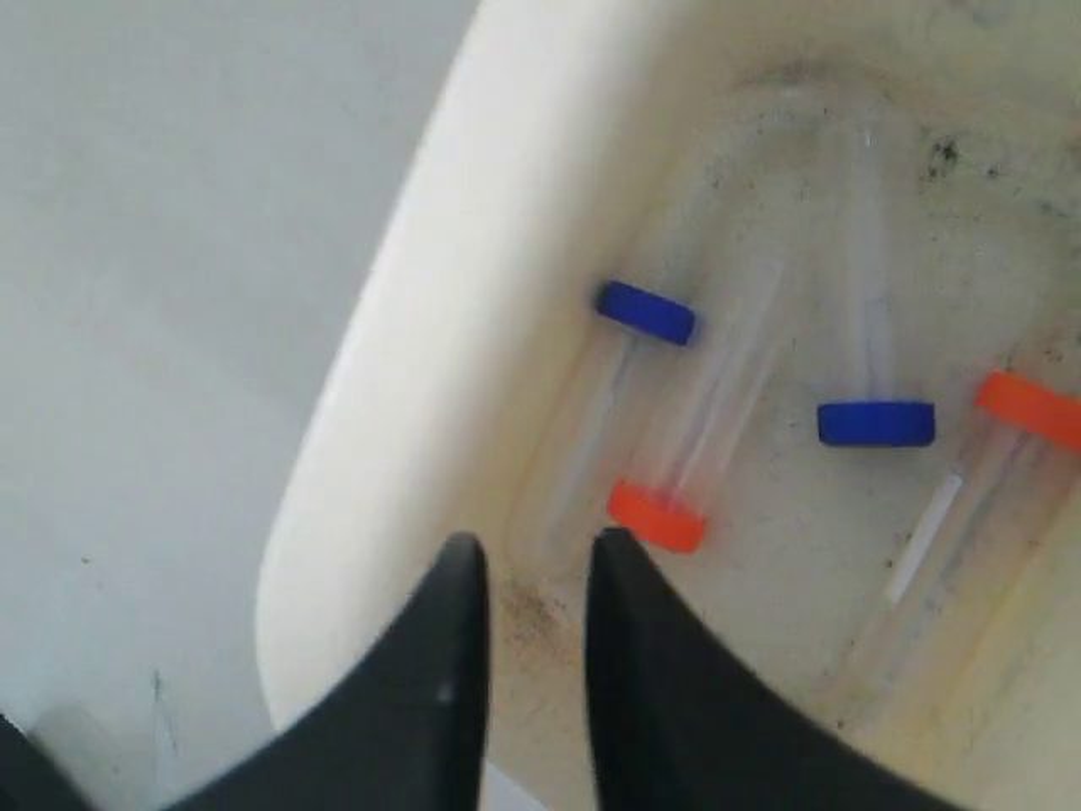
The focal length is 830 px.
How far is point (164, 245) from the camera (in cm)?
41.7
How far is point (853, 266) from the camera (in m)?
0.290
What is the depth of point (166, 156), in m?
0.418
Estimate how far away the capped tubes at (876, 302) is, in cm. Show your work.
Real size ≈ 11.8 cm
Opposite edges: (876, 97), (876, 445)
Apparent size = 445 - 97 = 348 px
Distance = focal length * real size / apparent size = 830 * 11.8 / 348 = 28.1 cm
